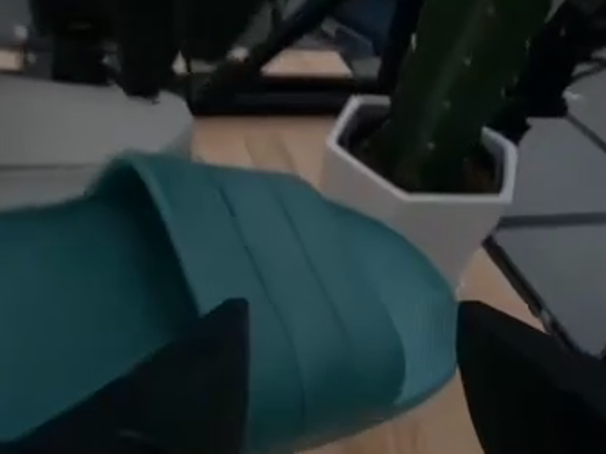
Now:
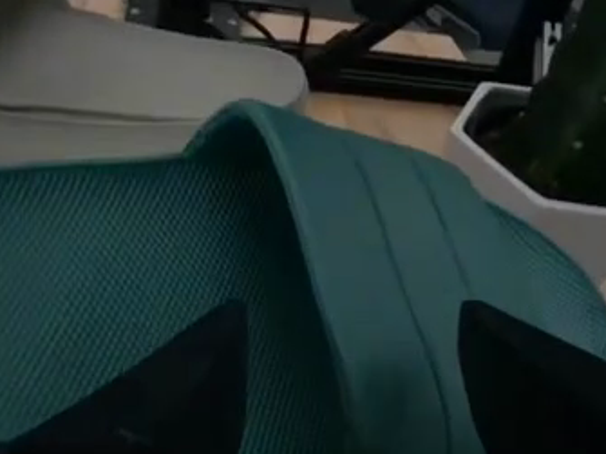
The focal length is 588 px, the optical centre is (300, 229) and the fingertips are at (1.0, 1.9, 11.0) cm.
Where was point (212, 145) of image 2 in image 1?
[104, 191]
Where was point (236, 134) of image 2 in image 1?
[123, 180]
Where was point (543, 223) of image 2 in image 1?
[408, 214]
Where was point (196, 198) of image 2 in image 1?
[96, 232]
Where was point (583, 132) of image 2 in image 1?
[434, 134]
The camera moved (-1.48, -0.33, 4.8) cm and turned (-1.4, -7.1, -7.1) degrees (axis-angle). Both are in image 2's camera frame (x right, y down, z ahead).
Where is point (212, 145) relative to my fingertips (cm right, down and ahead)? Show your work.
Same point in image 1: (104, 191)
Lens distortion: small
Without the rotation = (104, 191) rotated by (1.4, 7.1, 7.1) degrees = (188, 159)
Shift in x = 188 − 212 = -24 px
Pixels from centre = 188 − 300 = -112 px
Depth = (focal length × move right − pixels from centre × move ahead) / shift = (588 × (-1.48) − (-112) × 4.8) / (-24) = (-870.24 − (-537.6)) / (-24) = -332.64 / (-24) = 13.9 cm
Right of the camera = (x − centre x) × depth / focal length = (212 − 300) × 13.9 / 588 = -2.1 cm
Down from the camera = (y − centre y) × depth / focal length = (145 − 229) × 13.9 / 588 = -2.0 cm
From the fingertips = (right, down, depth) − fingertips = (-2.1, -2.0, 13.9) − (1.0, 1.9, 11.0) = (-3.1, -3.9, 2.9) cm
Between the fingers? no
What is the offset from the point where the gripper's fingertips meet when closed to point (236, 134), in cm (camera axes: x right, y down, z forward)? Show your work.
Same point in image 1: (123, 180)
Lens distortion: small
Without the rotation = (123, 180) rotated by (1.4, 7.1, 7.1) degrees = (207, 151)
Shift in x = 207 − 236 = -29 px
Pixels from centre = 207 − 300 = -93 px
Depth = (focal length × move right − pixels from centre × move ahead) / shift = (588 × (-1.48) − (-93) × 4.8) / (-29) = (-870.24 − (-446.4)) / (-29) = -423.84 / (-29) = 14.6 cm
Right of the camera = (x − centre x) × depth / focal length = (236 − 300) × 14.6 / 588 = -1.6 cm
Down from the camera = (y − centre y) × depth / focal length = (134 − 229) × 14.6 / 588 = -2.4 cm
From the fingertips = (right, down, depth) − fingertips = (-1.6, -2.4, 14.6) − (1.0, 1.9, 11.0) = (-2.6, -4.3, 3.6) cm
Between the fingers? no
